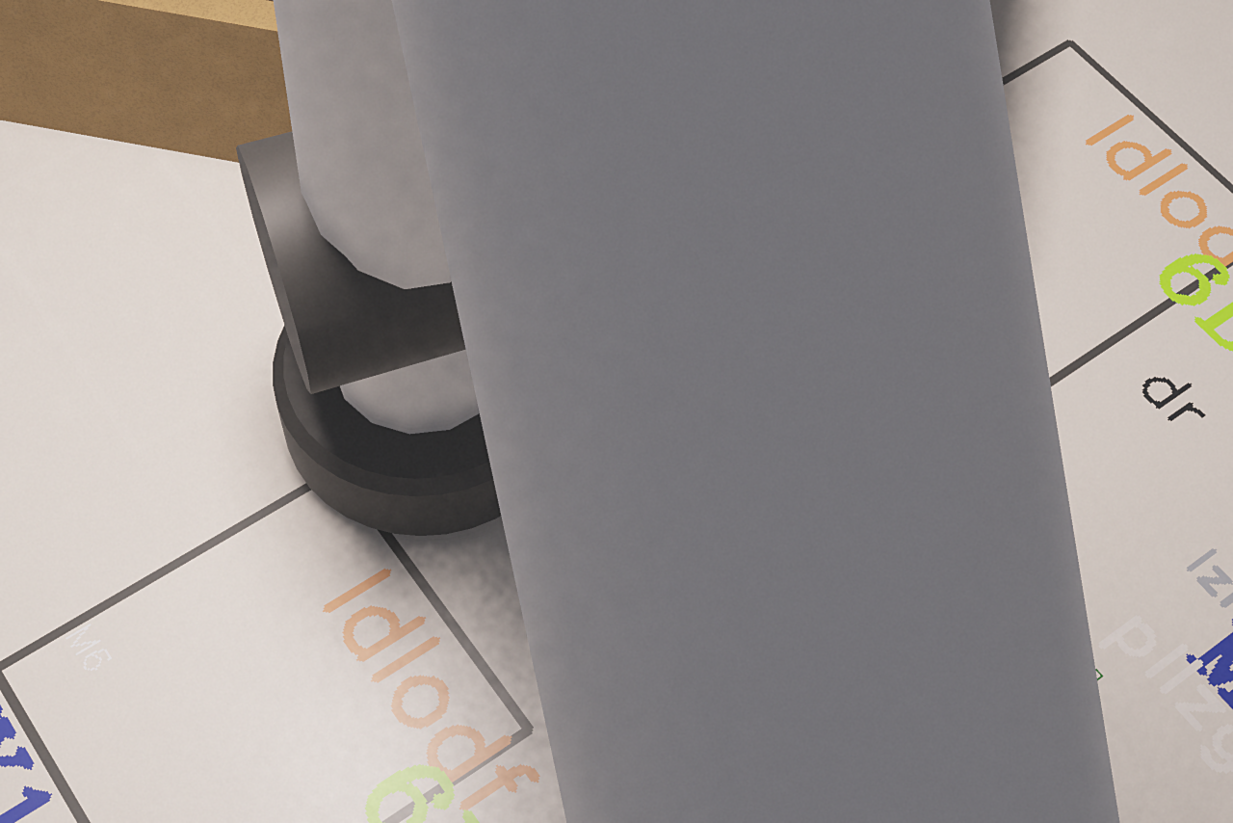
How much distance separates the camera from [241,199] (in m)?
0.630

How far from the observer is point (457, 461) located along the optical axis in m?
0.539

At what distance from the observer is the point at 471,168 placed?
15.6 cm

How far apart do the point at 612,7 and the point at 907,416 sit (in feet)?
0.140

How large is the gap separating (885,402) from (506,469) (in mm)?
38

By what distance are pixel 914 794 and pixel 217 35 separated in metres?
0.481

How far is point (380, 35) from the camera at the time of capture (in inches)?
13.89

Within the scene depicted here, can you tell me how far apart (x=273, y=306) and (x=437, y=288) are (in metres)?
0.154

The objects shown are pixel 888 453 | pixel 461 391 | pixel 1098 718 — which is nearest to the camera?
pixel 888 453

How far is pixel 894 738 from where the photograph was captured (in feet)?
0.503

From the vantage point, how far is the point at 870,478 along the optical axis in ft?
0.492

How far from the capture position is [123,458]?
57.5cm

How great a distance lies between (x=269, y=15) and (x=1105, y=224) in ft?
1.004

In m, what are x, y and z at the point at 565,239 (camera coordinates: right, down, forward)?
(-0.004, -0.015, 0.150)

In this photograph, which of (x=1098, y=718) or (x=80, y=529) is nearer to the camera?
(x=1098, y=718)

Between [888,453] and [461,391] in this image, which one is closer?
[888,453]

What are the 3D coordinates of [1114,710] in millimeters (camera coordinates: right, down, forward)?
(155, 93, 542)

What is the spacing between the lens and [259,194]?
46.1 cm

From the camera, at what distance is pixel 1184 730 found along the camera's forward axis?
539 millimetres

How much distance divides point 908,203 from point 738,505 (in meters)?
0.030

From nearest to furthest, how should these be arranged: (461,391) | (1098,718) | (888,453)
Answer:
(888,453), (1098,718), (461,391)

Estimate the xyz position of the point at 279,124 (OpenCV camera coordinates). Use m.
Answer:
(-0.119, -0.101, 0.615)
